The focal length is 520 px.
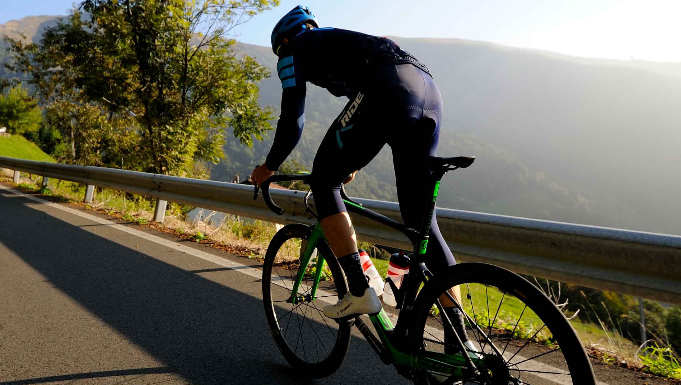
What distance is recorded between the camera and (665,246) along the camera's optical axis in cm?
254

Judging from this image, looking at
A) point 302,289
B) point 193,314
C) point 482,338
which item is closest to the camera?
point 482,338

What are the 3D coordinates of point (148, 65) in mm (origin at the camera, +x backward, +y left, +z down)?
(-19352, 7188, -4775)

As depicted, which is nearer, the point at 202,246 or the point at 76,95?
the point at 202,246

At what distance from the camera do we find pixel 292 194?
184 inches

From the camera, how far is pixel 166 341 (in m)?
3.14

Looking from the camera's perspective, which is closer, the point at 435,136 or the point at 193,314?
the point at 435,136

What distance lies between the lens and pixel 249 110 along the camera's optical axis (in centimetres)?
2141

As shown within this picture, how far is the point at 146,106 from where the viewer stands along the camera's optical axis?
20.3m

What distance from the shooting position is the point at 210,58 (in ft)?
64.5

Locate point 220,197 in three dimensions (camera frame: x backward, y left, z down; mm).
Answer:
(-6374, 1482, 55)

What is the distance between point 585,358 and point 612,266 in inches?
55.0

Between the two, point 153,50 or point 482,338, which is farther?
point 153,50

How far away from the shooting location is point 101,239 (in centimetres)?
625

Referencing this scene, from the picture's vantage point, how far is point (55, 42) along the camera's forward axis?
23139 mm

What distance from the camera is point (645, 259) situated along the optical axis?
264 cm

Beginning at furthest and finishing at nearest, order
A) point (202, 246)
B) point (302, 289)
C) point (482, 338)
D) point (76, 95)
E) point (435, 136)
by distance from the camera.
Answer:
point (76, 95) > point (202, 246) > point (302, 289) > point (435, 136) > point (482, 338)

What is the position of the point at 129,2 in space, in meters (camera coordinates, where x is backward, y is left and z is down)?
(-20.01, 8.19, -7.36)

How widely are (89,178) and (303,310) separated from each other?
27.4ft

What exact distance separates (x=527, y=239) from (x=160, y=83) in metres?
19.2

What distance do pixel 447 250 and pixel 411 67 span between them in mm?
824

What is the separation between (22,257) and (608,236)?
5.37 m

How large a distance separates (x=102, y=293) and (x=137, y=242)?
216 cm
